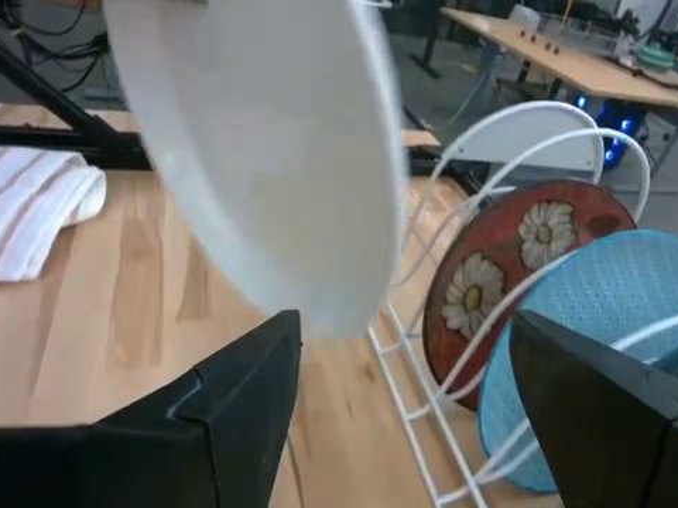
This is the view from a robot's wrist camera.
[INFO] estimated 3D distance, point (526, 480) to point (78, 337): 36.9cm
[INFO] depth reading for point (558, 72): 234.3cm
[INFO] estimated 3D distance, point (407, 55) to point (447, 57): 39.7cm
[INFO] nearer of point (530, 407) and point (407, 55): point (530, 407)
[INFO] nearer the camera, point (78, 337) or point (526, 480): point (526, 480)
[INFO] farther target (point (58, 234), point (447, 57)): point (447, 57)
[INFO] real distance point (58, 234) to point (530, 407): 52.7cm
